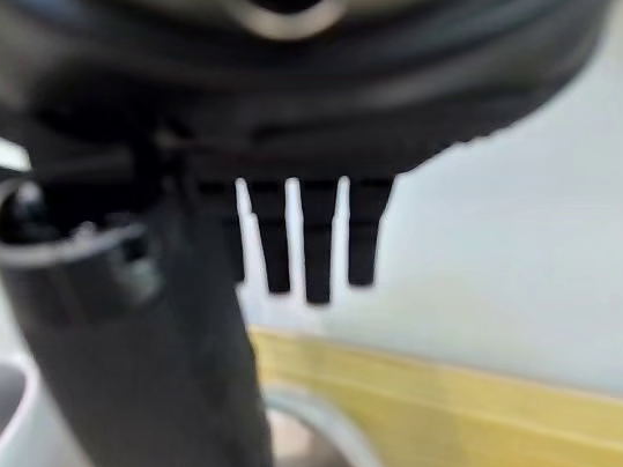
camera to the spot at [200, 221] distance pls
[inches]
That's 2.8in.
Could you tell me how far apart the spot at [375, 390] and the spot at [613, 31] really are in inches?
roughly 8.8in
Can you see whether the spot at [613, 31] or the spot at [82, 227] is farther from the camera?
That's the spot at [613, 31].
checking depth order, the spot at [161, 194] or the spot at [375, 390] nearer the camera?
The spot at [161, 194] is closer.
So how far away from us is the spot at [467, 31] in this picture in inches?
Looks like 1.7in.
